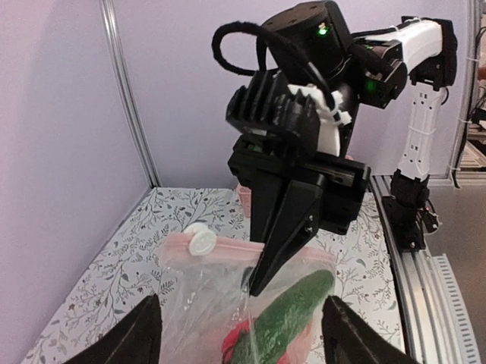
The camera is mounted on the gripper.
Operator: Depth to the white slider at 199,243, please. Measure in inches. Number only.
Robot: 4.7
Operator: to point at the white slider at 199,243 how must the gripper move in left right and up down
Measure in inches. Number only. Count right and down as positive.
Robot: [-0.8, -0.3]
